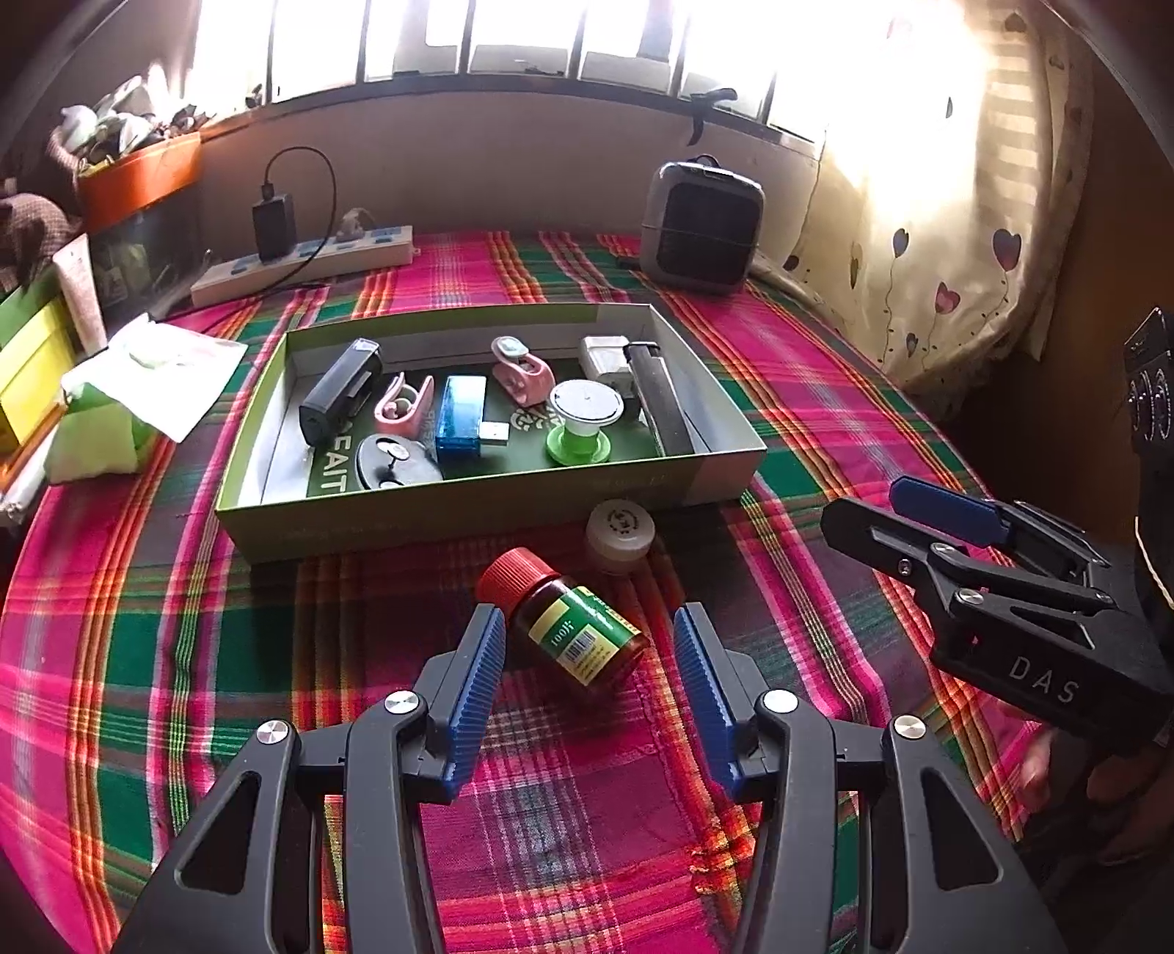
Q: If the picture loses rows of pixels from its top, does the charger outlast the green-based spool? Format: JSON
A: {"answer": "no"}
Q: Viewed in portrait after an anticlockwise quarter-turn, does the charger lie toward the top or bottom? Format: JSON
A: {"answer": "bottom"}
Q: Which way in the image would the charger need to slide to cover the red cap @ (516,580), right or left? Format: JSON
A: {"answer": "right"}
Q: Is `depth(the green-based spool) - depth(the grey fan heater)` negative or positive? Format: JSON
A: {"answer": "negative"}
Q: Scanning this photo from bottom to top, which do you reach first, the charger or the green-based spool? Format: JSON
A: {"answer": "the green-based spool"}
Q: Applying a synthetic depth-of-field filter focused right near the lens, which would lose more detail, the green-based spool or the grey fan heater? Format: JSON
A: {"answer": "the grey fan heater"}
